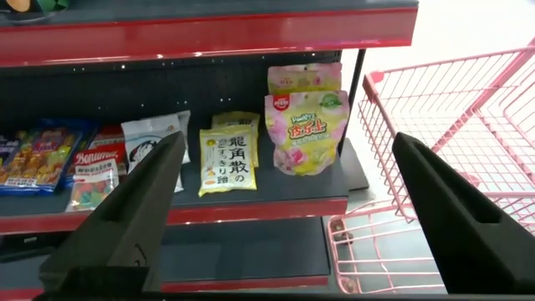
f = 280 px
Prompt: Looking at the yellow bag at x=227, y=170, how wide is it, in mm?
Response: 119

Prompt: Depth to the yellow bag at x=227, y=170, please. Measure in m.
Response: 0.640

